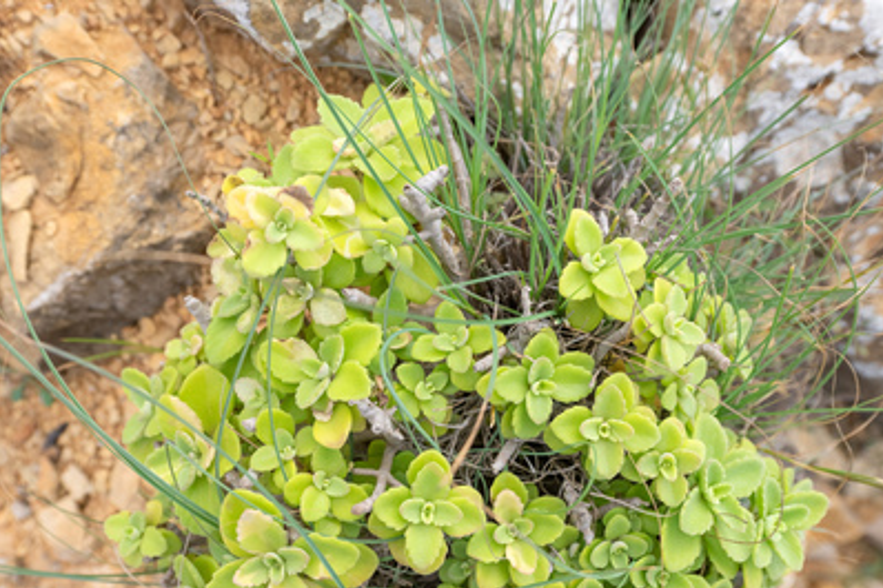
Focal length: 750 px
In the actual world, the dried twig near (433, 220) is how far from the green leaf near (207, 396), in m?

0.103 m

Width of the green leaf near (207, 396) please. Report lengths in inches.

0.7 in

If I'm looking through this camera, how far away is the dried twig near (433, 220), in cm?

26.0 cm

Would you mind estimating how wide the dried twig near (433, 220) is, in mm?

9 mm

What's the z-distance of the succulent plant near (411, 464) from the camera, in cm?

24.4 cm

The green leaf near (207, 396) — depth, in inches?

10.6 in

